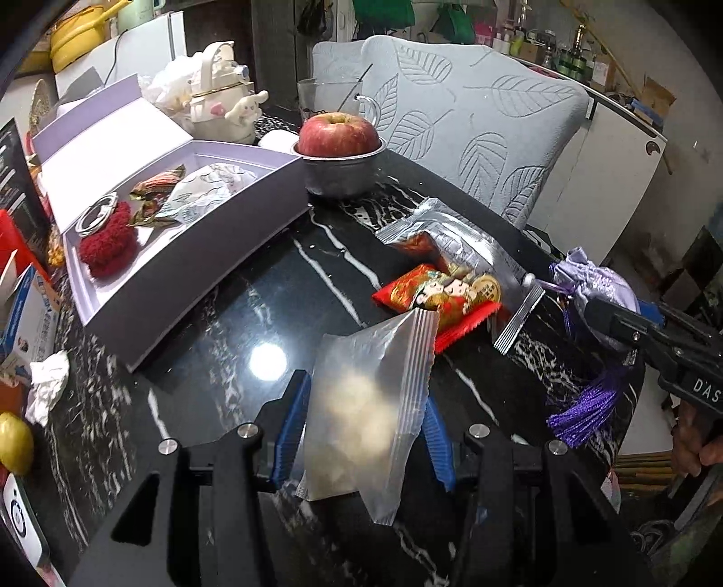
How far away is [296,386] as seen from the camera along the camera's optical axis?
102 mm

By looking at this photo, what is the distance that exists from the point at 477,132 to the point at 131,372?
20.41 inches

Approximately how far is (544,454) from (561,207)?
1588 millimetres

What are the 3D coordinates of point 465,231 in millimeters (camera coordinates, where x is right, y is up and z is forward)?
(71, 50, 173)

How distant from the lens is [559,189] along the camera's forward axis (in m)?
1.08

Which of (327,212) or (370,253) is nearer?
(370,253)

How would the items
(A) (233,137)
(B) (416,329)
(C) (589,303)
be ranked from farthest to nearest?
(A) (233,137) → (C) (589,303) → (B) (416,329)

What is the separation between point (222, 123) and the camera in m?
0.29

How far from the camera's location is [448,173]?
0.40m

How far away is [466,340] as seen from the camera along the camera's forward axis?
176 mm

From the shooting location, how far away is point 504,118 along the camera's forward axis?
0.31m

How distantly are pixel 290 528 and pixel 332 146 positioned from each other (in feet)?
0.90

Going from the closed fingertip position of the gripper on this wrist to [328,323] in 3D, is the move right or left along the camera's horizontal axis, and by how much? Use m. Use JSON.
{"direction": "left", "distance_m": 0.021}

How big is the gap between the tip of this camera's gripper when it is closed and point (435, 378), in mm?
55

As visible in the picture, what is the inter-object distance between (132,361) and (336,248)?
18.6 centimetres

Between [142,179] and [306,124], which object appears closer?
[306,124]

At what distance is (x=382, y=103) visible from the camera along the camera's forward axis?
1.419 feet

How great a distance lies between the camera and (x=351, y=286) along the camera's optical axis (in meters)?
0.20

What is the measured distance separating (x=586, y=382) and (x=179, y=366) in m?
0.29

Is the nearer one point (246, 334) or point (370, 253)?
point (246, 334)

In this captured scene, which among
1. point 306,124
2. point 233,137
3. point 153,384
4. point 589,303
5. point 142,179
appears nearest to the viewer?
point 589,303

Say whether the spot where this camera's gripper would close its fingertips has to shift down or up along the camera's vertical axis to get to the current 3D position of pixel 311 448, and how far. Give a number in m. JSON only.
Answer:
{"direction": "down", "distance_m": 0.031}

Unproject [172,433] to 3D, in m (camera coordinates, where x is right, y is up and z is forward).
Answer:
(-0.116, -0.079, 0.129)

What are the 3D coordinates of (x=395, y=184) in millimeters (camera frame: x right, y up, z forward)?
(40, 138, 294)

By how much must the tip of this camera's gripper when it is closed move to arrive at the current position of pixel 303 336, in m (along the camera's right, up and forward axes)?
(-0.036, 0.015, 0.045)

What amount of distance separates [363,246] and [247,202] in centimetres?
10.2

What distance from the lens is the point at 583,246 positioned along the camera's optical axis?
113.6 centimetres
